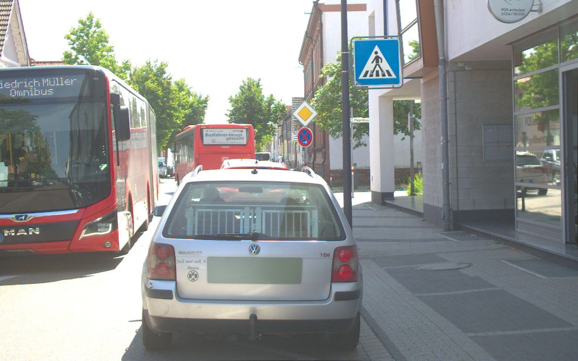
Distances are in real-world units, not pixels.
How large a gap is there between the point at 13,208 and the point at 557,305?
7.78 meters

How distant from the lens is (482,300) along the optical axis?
10852mm

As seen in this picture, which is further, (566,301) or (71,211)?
(71,211)

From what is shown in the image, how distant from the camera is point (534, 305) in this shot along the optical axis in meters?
10.3

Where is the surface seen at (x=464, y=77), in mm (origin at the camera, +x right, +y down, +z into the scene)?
(3333, -1848, 19335)

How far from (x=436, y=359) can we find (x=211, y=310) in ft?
5.88

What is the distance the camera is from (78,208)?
47.3 feet

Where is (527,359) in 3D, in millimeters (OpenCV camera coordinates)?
(1795, 1356, 7705)

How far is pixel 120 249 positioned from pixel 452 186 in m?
7.99

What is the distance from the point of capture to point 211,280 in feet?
23.9

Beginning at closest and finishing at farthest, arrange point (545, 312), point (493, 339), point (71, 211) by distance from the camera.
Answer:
point (493, 339) < point (545, 312) < point (71, 211)

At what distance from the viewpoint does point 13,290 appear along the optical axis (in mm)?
12556

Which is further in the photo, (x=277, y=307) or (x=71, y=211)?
(x=71, y=211)

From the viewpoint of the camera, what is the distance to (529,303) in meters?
10.4

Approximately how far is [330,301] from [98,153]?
872 centimetres

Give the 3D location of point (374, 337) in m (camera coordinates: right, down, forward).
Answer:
(0.76, 1.39, 8.96)

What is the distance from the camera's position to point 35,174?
1460 cm

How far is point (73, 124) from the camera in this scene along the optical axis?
575 inches

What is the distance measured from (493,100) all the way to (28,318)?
1146 cm

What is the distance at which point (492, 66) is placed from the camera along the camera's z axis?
63.3ft

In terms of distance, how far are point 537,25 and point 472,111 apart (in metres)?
5.51

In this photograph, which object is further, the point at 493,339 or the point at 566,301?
the point at 566,301

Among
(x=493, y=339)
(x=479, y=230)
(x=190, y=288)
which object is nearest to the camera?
(x=190, y=288)
